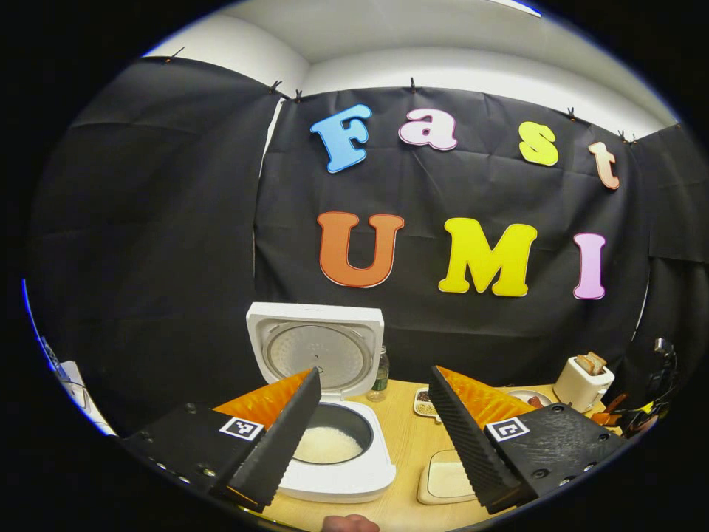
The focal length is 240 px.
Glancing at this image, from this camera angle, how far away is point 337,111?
79.1 cm

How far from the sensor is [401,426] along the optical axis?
17.36 inches

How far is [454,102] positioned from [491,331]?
0.998 meters

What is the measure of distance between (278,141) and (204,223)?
506 mm

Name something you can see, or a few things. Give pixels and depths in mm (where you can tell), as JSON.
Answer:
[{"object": "tabletop", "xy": [408, 443], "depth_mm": 374}, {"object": "rice cooker", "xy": [337, 450]}]

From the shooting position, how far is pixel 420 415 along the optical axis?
47.9 centimetres

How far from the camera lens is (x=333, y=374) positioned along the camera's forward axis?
1.318 ft

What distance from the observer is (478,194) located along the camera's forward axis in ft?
2.173

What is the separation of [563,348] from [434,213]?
0.762 metres

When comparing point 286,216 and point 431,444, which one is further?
point 286,216

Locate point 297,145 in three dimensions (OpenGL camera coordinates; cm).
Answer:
(-25.2, 55.7, -83.7)

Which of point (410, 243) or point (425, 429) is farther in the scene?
point (410, 243)

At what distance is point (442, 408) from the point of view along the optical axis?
0.104m

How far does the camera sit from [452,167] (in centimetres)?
68.6

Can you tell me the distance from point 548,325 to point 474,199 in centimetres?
57.6

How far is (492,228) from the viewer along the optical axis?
0.657 meters

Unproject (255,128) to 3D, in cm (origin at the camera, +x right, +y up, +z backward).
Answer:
(-43.3, 63.9, -76.2)
